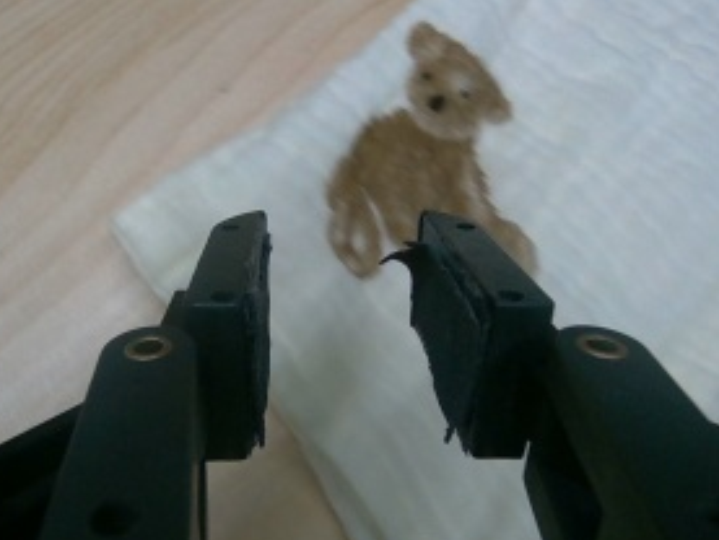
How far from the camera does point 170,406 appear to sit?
0.06m

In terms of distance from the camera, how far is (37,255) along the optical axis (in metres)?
0.14

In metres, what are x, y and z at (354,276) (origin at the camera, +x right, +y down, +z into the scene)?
(-0.002, 0.002, 0.151)

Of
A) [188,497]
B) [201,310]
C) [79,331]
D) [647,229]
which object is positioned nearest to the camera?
[188,497]

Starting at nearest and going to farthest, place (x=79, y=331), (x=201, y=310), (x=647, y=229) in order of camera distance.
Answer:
(x=201, y=310) < (x=79, y=331) < (x=647, y=229)

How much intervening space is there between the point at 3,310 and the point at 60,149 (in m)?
0.05

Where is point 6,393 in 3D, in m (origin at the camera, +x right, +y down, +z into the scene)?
(-0.087, 0.030, 0.131)

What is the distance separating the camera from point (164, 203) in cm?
15.4

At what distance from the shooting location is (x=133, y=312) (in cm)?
14.1

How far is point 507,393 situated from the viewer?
0.270ft

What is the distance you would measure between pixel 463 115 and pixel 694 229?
71 millimetres

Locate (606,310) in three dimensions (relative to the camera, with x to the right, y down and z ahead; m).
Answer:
(0.064, 0.010, 0.153)

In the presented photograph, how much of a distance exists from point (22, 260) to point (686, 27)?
8.62 inches

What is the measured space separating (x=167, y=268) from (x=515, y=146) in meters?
0.11

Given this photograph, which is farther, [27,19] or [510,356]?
[27,19]

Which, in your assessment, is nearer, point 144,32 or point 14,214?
point 14,214

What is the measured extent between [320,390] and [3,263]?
0.301ft

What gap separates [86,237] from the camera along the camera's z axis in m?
0.15

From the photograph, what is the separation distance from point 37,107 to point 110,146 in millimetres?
28

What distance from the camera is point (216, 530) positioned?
0.12m

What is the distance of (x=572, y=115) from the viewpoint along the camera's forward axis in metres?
0.18

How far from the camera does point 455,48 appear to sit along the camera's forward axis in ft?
0.60

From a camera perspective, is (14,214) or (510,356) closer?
(510,356)
